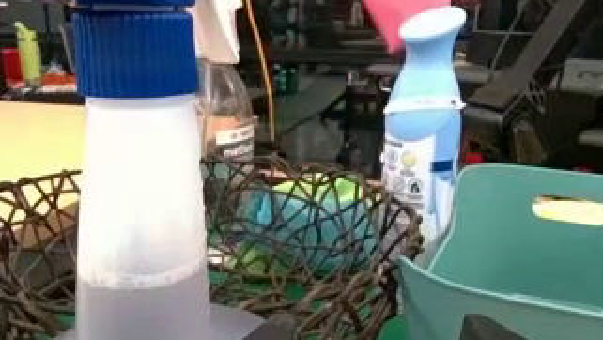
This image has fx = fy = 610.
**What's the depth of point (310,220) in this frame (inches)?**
Roughly 21.1 inches.

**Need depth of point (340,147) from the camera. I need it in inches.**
Depth: 138.8 inches.

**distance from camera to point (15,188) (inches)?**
Approximately 17.9 inches.

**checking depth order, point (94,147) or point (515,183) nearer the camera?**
Point (94,147).

